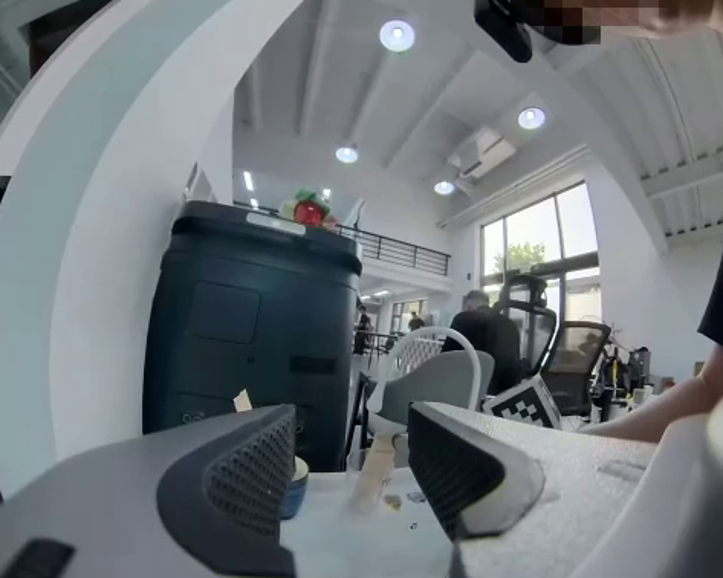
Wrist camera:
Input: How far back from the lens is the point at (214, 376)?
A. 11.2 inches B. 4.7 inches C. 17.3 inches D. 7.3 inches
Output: C
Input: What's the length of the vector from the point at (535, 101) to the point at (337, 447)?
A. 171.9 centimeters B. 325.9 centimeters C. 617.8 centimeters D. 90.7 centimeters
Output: C
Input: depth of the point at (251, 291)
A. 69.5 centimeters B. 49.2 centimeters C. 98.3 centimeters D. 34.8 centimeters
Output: B
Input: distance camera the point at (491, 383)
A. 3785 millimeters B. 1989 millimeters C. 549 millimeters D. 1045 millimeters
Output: D
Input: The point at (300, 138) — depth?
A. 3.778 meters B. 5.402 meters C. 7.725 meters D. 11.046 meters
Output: B
